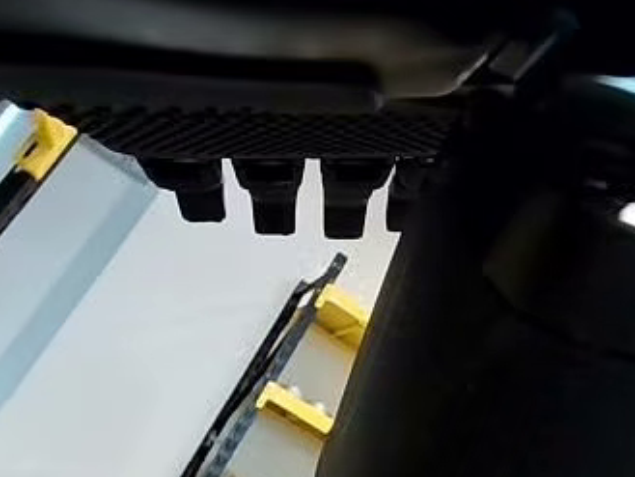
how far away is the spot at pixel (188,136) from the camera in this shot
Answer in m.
It's about 0.081m away.
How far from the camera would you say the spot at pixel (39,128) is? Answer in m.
The spot at pixel (39,128) sits about 0.766m away.
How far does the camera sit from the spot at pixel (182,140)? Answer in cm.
The camera is 8.2cm from the spot at pixel (182,140).
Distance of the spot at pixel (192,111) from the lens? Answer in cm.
The spot at pixel (192,111) sits about 7.1cm away.
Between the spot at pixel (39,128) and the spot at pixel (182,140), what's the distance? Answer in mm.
Approximately 775mm.
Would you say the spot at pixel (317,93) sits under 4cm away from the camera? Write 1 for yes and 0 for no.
0
